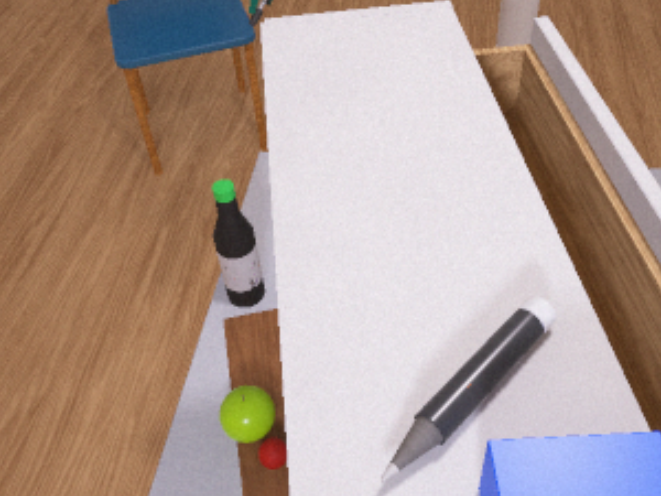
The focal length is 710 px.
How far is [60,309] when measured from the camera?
2.076 metres

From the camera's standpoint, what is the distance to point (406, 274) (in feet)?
1.252

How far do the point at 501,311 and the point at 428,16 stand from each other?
301mm

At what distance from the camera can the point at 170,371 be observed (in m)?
1.910

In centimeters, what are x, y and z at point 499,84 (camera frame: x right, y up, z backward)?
(14.9, 14.4, -61.6)

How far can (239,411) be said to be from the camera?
92.5cm

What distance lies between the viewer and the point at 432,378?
338mm

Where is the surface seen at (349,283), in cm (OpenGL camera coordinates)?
(1.0, -1.8, -38.0)

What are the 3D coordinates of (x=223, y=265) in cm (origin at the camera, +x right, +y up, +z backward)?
(-15.8, -2.5, -105.9)

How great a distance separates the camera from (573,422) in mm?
318

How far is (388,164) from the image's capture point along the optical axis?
1.455ft

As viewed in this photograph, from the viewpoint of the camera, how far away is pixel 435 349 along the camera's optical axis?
0.348 m

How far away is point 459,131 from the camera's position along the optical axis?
0.462 m
